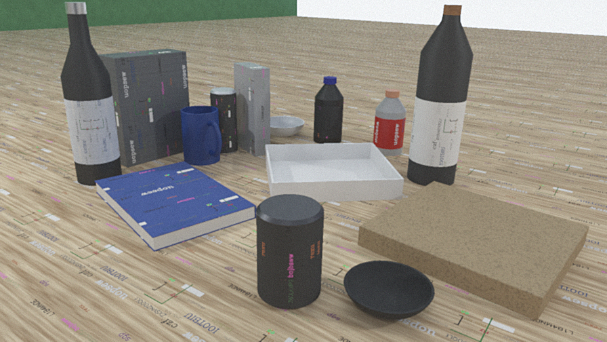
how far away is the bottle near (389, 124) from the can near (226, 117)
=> roughly 33.8 centimetres
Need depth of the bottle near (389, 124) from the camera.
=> It's roughly 98.0 centimetres from the lens.
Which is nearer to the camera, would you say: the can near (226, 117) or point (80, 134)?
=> Closer: point (80, 134)
